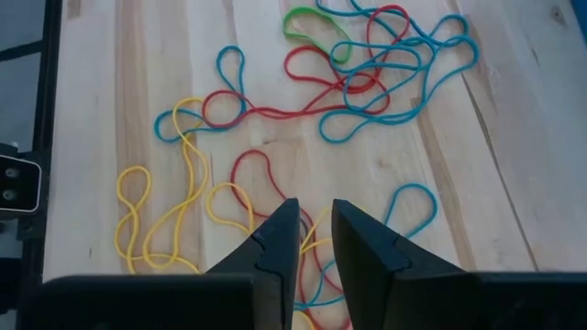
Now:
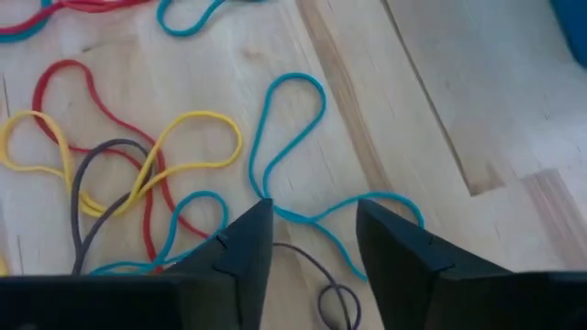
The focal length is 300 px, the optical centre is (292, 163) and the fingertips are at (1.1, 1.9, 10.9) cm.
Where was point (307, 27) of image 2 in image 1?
[426, 150]
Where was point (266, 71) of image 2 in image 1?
[394, 178]
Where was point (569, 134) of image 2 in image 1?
out of view
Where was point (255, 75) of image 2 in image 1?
[385, 180]
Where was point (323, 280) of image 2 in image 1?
out of view
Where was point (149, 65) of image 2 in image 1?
[310, 161]
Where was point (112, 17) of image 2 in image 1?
[286, 122]
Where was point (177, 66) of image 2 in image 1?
[330, 165]
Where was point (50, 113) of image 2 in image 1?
[240, 185]
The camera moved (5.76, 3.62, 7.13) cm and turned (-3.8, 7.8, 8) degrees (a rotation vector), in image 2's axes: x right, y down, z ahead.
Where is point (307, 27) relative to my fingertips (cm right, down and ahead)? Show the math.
Same point in image 1: (426, 150)
Lens distortion: small
Without the rotation = (426, 150) rotated by (3.8, -7.8, -8) degrees = (376, 116)
Shift in y = 116 − 27 = 89 px
Pixels from centre = 116 − 163 = -47 px
Depth = (focal length × move down − pixels from centre × move ahead) ÷ shift = (300 × 3.62 − (-47) × 7.13) ÷ 89 = (1086 − (-335.11)) ÷ 89 = 1421.11 ÷ 89 = 16.0 cm
Right of the camera = (x − centre x) × depth ÷ focal length = (307 − 292) × 16.0 ÷ 300 = 0.8 cm
Down from the camera = (y − centre y) × depth ÷ focal length = (27 − 163) × 16.0 ÷ 300 = -7.3 cm
From the fingertips = (right, down, depth) − fingertips = (0.8, -7.3, 16.0) − (1.1, 1.9, 10.9) = (-0.3, -9.2, 5.1) cm
If I closed now, would that point be between the fingertips? no
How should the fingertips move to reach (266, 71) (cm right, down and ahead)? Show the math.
Same point in image 1: (394, 178)
Lens distortion: small
Without the rotation = (394, 178) rotated by (3.8, -7.8, -8) degrees = (350, 147)
Shift in x = 350 − 266 = 84 px
Pixels from centre = 350 − 292 = 58 px
Depth = (focal length × move right − pixels from centre × move ahead) ÷ shift = (300 × 5.76 − 58 × 7.13) ÷ 84 = (1728 − 413.54) ÷ 84 = 1314.46 ÷ 84 = 15.6 cm
Right of the camera = (x − centre x) × depth ÷ focal length = (266 − 292) × 15.6 ÷ 300 = -1.4 cm
Down from the camera = (y − centre y) × depth ÷ focal length = (71 − 163) × 15.6 ÷ 300 = -4.8 cm
From the fingertips = (right, down, depth) − fingertips = (-1.4, -4.8, 15.6) − (1.1, 1.9, 10.9) = (-2.5, -6.7, 4.7) cm
If I closed now, would that point be between the fingertips? no
